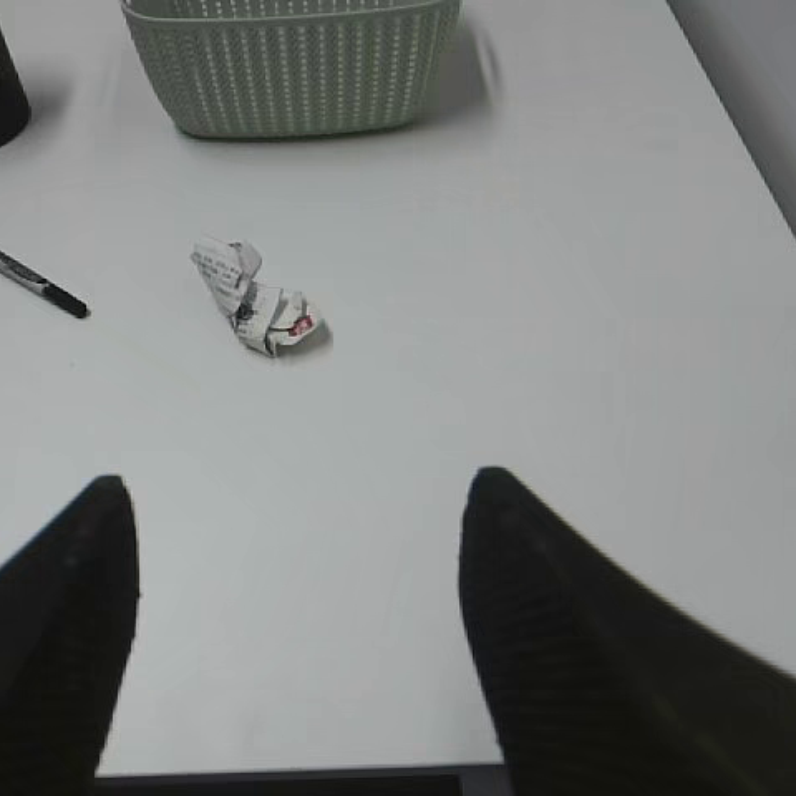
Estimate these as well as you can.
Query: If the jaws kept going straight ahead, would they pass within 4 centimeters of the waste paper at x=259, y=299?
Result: No
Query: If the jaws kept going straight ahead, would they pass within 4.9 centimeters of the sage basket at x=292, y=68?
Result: Yes
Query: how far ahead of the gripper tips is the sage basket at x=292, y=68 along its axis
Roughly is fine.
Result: 40 centimeters.
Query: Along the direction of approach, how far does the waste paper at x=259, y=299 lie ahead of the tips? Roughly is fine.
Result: Approximately 30 centimeters.
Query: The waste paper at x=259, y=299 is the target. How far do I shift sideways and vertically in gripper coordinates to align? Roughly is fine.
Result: 2 centimeters left, 7 centimeters down.
